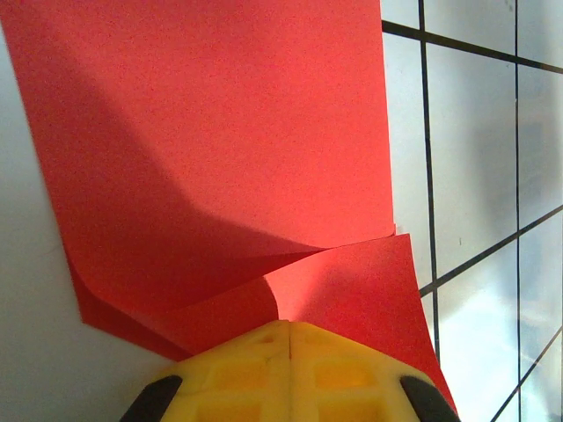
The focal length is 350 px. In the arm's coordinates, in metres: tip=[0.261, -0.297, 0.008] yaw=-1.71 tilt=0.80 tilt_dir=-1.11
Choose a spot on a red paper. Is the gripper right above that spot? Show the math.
Red paper: at (354, 290)
Spot straight below the gripper: (279, 337)
Offset right in the image ≈ 0.027 m
Offset up in the image ≈ 0.009 m
Image right, in the arm's axes = (cos(yaw), sin(yaw)) = (cos(-1.71), sin(-1.71)) = (-0.139, -0.990)
Image up, in the arm's axes = (-sin(yaw), cos(yaw)) = (0.990, -0.139)
Move = offset right · image right + offset up · image up = 0.027 · (-0.139, -0.990) + 0.009 · (0.990, -0.139) = (0.005, -0.028) m
Target = tip + move = (0.261, -0.297) + (0.005, -0.028) = (0.266, -0.325) m
Distance to move = √(0.005² + (-0.028)²) = 0.028 m
Lined up (within 0.02 m)? 0.028 ≥ 0.02, so no
